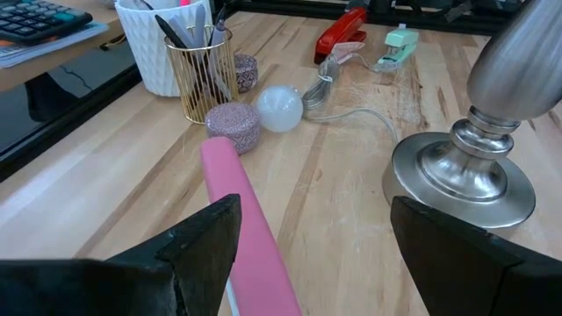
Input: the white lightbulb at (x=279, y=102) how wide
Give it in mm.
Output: About 58 mm, judging by the image.
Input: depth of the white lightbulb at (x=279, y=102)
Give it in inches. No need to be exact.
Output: I'd say 13 in.
